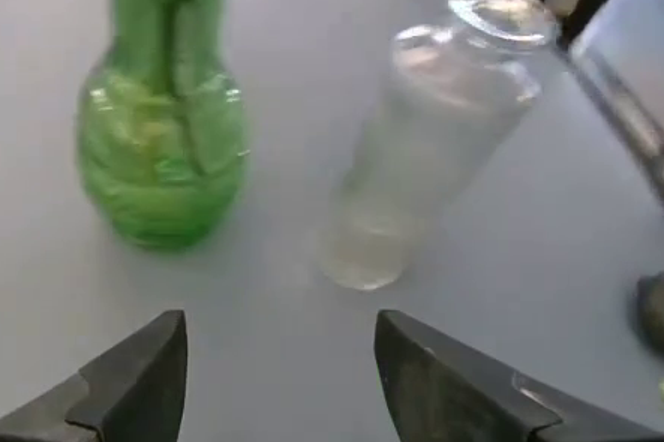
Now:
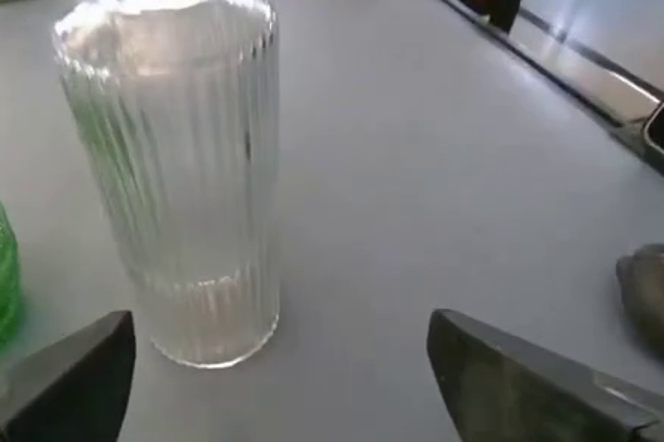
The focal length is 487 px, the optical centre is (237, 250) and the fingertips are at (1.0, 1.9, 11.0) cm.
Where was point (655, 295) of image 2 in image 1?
out of view
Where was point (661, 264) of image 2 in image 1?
out of view
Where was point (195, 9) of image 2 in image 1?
[485, 72]
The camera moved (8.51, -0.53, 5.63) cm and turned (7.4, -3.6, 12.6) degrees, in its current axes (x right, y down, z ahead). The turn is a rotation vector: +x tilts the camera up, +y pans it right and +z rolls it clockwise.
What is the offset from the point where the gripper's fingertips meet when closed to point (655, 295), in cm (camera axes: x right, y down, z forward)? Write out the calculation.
Same point in image 1: out of view, so can't triangulate
Depth ≈ 16.4 cm
Right of the camera ≈ 14.3 cm
Down from the camera ≈ 1.6 cm
Offset = (right, down, depth) − fingertips = (14.3, 1.6, 16.4) − (1.0, 1.9, 11.0) = (13.3, -0.3, 5.4) cm
Between the fingers? no
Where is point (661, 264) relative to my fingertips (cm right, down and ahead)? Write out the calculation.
Same point in image 1: out of view, so can't triangulate
Depth ≈ 16.5 cm
Right of the camera ≈ 14.6 cm
Down from the camera ≈ 0.5 cm
Offset = (right, down, depth) − fingertips = (14.6, 0.5, 16.5) − (1.0, 1.9, 11.0) = (13.6, -1.4, 5.5) cm
Between the fingers? no
